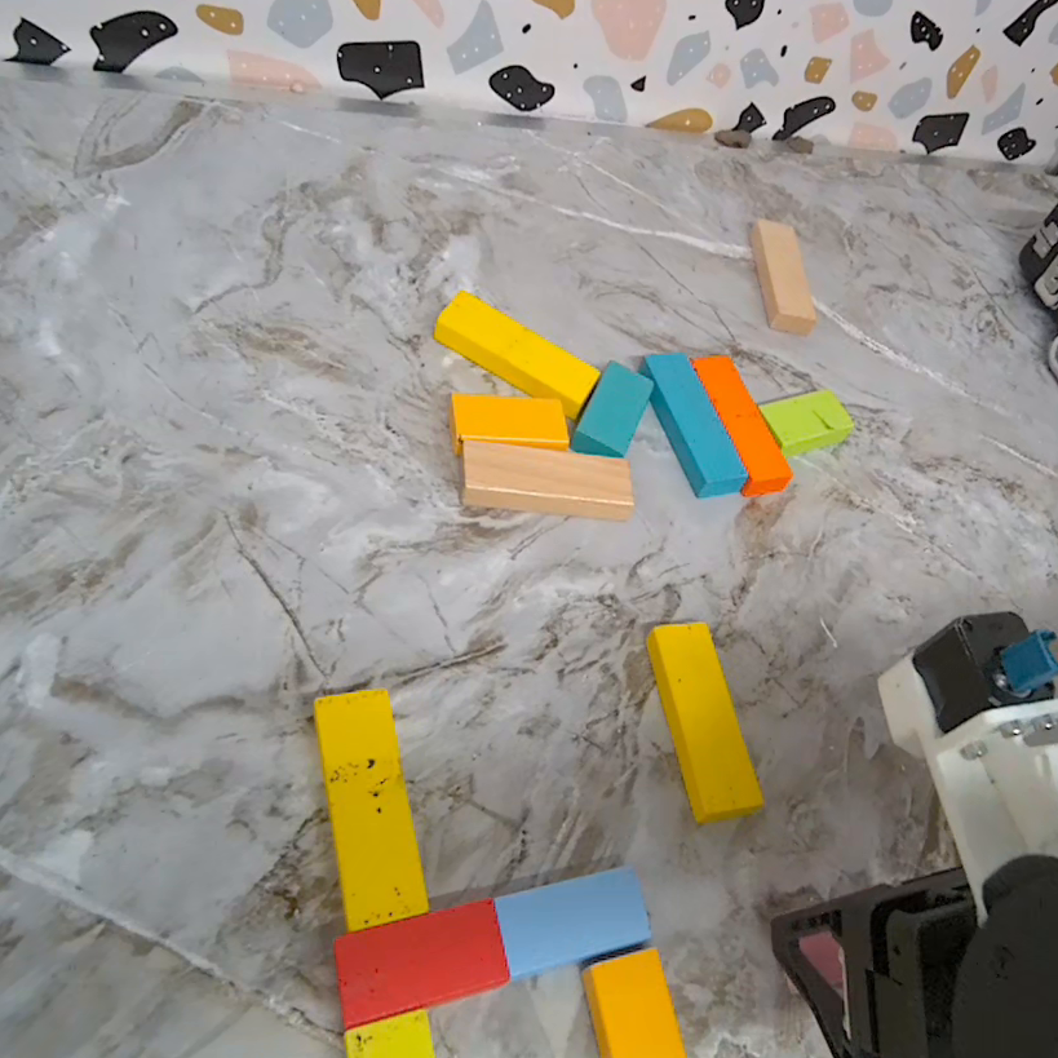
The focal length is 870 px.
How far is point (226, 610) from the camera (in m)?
0.374
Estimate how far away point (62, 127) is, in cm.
47.6
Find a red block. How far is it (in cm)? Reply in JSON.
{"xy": [416, 961], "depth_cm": 31.8}
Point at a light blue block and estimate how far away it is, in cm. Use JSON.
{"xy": [579, 919], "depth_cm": 34.4}
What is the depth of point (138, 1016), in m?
0.297
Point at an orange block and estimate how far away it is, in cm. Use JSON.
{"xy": [760, 450], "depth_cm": 50.1}
